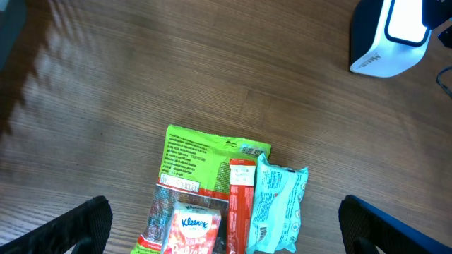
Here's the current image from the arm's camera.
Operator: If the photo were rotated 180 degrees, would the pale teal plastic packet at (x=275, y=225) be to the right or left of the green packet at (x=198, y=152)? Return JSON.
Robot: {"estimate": "left"}
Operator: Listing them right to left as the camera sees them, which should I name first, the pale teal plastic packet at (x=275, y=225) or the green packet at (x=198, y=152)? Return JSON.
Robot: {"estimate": "the pale teal plastic packet"}
